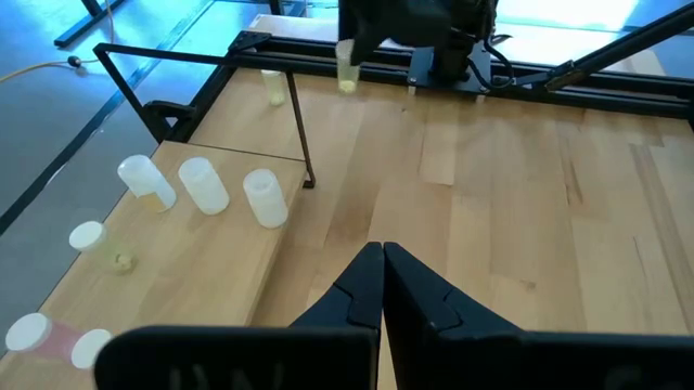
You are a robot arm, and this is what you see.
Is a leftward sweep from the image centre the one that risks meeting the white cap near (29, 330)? yes
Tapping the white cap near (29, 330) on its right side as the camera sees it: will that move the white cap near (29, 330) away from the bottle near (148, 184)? yes
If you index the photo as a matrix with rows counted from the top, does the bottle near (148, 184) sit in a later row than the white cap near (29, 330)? no
